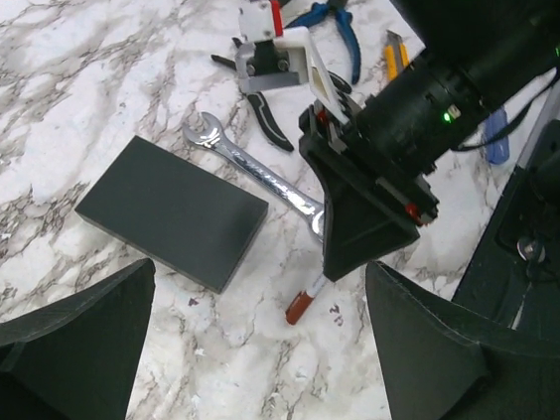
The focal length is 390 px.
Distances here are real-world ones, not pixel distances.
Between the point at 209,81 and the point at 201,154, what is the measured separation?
0.336 ft

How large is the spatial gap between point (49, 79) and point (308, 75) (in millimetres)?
376

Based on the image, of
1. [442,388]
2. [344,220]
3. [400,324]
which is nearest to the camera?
[442,388]

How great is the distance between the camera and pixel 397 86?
229 mm

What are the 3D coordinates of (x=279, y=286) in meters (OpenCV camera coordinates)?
(-0.001, 0.075, 0.379)

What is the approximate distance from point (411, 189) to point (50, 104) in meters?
0.41

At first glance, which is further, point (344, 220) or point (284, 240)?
point (284, 240)

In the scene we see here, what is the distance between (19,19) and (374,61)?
0.45m

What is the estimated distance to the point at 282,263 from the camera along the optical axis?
38.8cm

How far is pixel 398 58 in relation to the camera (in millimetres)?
501

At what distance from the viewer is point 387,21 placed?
541 mm

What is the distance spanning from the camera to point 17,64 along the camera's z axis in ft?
1.51

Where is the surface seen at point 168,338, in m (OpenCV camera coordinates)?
(-0.102, 0.117, 0.350)

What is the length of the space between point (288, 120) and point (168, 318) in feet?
0.84

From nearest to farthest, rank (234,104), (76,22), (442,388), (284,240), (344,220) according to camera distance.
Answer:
(442,388) → (344,220) → (284,240) → (234,104) → (76,22)

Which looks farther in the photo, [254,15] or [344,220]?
[344,220]

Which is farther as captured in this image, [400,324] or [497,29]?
[497,29]

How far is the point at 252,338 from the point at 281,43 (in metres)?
0.26

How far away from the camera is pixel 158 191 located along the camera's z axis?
381mm

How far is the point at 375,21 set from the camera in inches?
21.22

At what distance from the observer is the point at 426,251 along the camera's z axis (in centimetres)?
40.7

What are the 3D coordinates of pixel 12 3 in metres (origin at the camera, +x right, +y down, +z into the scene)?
(-0.343, -0.265, 0.498)

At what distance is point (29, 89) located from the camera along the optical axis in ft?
1.46
